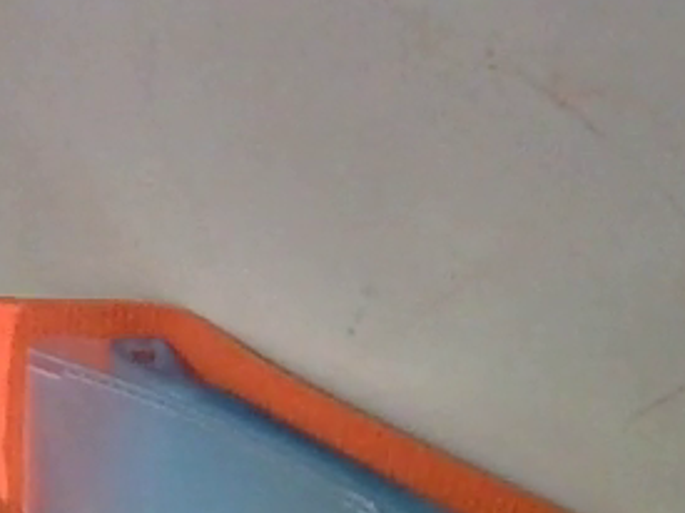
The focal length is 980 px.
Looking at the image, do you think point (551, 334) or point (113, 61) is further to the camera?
point (113, 61)

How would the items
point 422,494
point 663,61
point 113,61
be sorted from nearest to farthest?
point 663,61 < point 422,494 < point 113,61

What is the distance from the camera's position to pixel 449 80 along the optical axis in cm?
9.5

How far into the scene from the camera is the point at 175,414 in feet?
0.386

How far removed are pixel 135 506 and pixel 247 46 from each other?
60 mm

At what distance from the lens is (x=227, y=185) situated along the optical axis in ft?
0.387

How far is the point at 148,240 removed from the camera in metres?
0.129

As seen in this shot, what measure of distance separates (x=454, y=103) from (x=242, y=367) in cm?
4.4

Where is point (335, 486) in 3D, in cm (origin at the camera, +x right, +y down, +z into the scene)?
(-0.1, 2.5, 10.6)

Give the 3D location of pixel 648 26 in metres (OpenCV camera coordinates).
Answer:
(0.025, -0.018, 0.082)

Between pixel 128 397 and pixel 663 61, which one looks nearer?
pixel 663 61

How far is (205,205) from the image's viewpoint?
121 mm

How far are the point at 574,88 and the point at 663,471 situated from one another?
0.115 feet

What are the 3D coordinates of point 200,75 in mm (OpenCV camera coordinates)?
(-17, -21, 117)

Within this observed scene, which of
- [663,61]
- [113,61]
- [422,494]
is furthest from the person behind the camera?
[113,61]

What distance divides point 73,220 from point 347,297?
5.1 cm

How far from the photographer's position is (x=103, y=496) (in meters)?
0.128

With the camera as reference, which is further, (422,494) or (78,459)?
(78,459)

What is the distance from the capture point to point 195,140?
0.393 ft

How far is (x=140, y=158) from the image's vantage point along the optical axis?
0.127 m

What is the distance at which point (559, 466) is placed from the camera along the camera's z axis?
0.095 metres

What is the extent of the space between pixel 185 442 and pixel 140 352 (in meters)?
0.016

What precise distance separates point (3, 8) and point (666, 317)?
103mm
